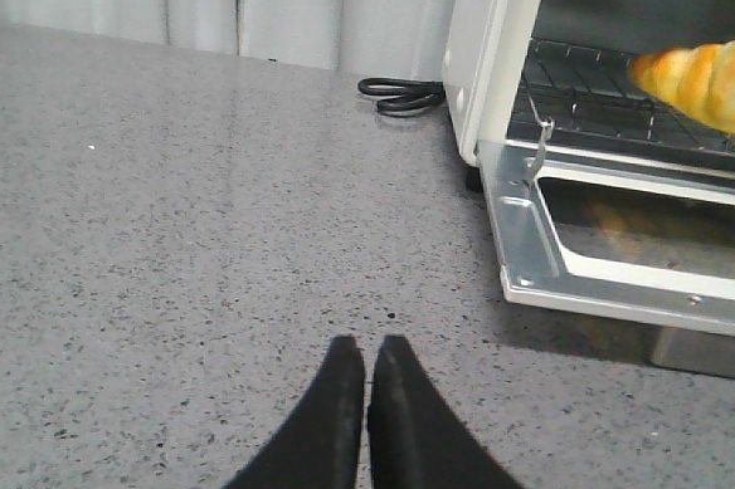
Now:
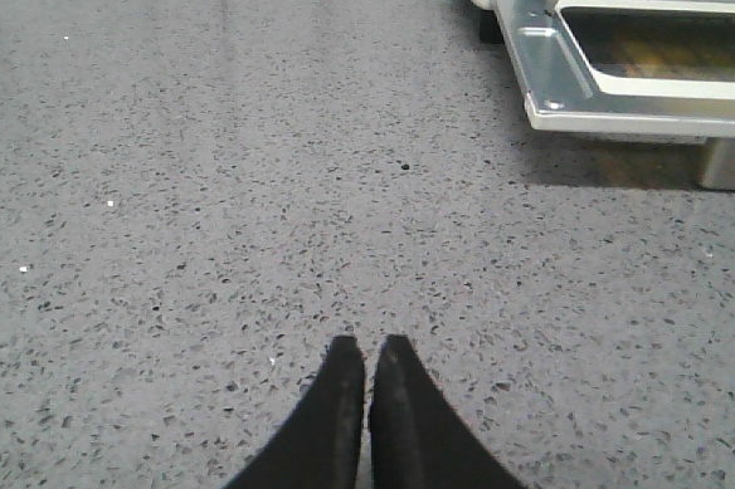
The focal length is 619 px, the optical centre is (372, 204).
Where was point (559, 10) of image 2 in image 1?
[537, 180]
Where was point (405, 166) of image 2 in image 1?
[391, 314]
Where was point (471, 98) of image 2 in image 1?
[454, 248]
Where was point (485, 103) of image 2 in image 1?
[466, 255]
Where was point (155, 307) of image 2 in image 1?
[158, 443]
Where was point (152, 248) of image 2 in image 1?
[159, 380]
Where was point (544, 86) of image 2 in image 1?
[518, 259]
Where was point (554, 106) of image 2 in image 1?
[525, 282]
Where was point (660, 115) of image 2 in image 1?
[616, 300]
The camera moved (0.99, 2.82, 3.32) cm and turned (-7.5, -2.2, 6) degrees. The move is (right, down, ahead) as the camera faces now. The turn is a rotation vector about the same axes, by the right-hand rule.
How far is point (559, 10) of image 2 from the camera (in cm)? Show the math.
Same point in image 1: (537, 180)
Lens distortion: small
Corrected for the turn = (537, 180) rotated by (7.5, 2.2, -6) degrees = (558, 78)
Shift in y = 78 - 10 = 68 px
Pixels from centre = 78 - 204 = -126 px
Depth = (focal length * move down - pixels from centre * move ahead) / shift = (619 * 2.82 - (-126) * 3.32) / 68 = (1745.58 - (-418.32)) / 68 = 2163.9 / 68 = 31.8 cm
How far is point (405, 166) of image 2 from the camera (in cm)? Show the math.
Same point in image 1: (391, 314)
Lens distortion: small
Corrected for the turn = (391, 314) rotated by (7.5, 2.2, -6) degrees = (421, 228)
Shift in y = 228 - 166 = 62 px
Pixels from centre = 228 - 204 = 24 px
Depth = (focal length * move down - pixels from centre * move ahead) / shift = (619 * 2.82 - 24 * 3.32) / 62 = (1745.58 - 79.68) / 62 = 1665.9 / 62 = 26.9 cm
